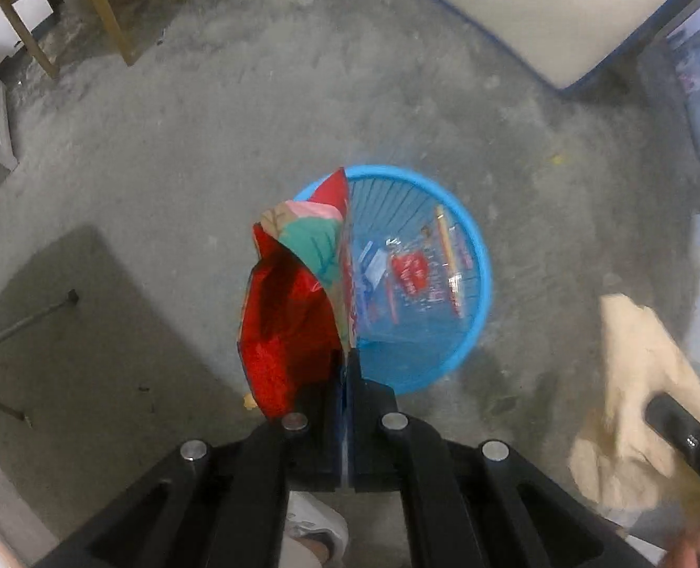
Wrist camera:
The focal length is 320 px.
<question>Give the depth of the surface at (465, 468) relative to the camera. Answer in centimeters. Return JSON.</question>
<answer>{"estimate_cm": 7}</answer>
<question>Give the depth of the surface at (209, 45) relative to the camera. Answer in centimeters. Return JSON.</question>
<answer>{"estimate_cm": 58}</answer>
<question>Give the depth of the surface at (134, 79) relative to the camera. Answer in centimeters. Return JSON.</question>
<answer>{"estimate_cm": 55}</answer>
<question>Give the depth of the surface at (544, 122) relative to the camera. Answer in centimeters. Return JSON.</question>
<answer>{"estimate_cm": 69}</answer>
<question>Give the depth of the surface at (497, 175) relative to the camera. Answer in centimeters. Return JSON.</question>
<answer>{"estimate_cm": 63}</answer>
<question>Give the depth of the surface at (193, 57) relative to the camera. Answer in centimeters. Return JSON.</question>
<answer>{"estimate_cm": 57}</answer>
